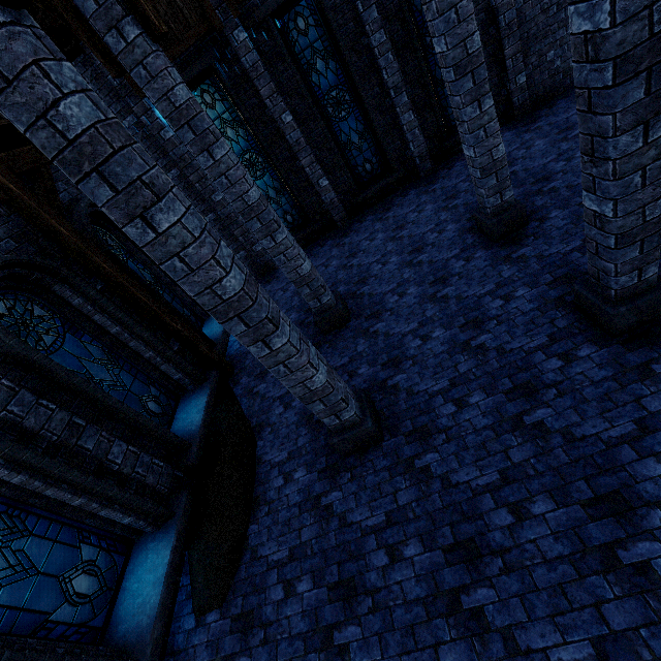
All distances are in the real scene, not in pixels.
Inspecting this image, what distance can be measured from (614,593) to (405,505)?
6.64 feet

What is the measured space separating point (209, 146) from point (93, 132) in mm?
3083

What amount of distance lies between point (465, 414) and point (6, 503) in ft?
19.8

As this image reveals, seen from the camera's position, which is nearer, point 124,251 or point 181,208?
point 181,208

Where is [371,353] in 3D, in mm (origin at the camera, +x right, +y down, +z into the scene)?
(788, 449, 6383)

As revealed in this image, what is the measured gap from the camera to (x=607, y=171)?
10.1ft

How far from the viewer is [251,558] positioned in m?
4.83

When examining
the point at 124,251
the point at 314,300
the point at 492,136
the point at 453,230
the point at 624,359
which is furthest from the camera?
the point at 124,251

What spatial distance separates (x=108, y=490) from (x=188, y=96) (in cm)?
573

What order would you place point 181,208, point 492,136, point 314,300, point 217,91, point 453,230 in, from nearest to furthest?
point 181,208 → point 492,136 → point 314,300 → point 453,230 → point 217,91

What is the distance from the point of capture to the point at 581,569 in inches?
120

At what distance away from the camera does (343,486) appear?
4832 mm

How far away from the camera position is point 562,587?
9.99 ft

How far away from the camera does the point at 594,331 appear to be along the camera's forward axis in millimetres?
4457

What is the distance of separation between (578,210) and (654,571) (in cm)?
567

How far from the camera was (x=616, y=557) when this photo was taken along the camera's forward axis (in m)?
3.00

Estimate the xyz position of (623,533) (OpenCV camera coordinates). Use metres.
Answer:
(2.72, 1.89, 3.07)

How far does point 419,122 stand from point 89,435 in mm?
10943

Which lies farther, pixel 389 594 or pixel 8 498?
pixel 8 498

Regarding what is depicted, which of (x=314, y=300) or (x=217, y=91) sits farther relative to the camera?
(x=217, y=91)

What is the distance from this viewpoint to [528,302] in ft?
17.4

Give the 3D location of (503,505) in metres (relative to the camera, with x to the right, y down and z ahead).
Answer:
(1.93, 1.95, 3.69)

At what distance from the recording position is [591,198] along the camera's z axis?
3469 mm
